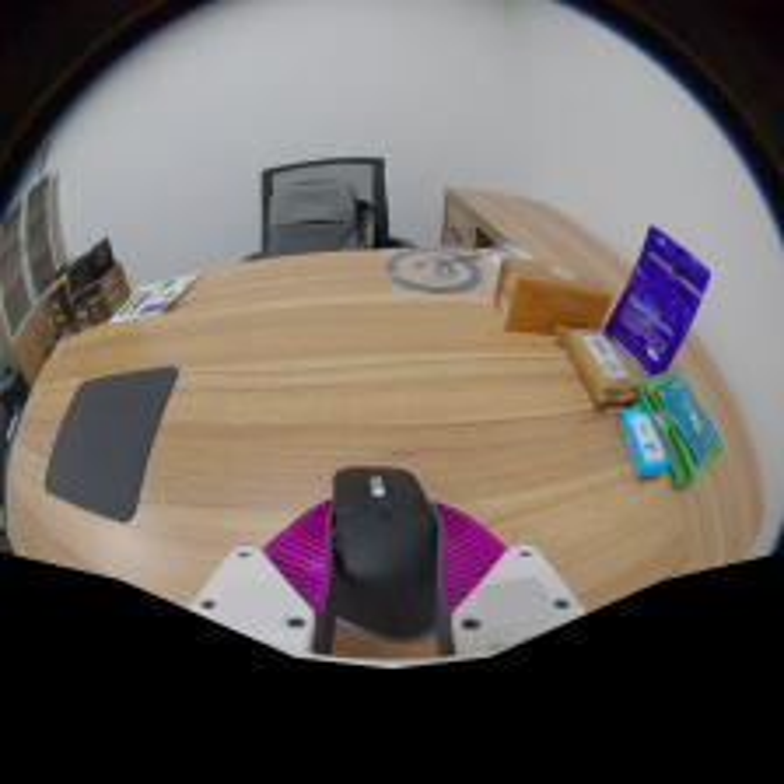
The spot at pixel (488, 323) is 0.0cm above the tabletop.
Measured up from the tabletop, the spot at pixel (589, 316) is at 3.6cm.
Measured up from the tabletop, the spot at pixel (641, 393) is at 2.4cm.
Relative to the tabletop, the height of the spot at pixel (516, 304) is 4.0cm.
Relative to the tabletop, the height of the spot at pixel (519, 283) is 7.0cm.
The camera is 22.1cm above the tabletop.
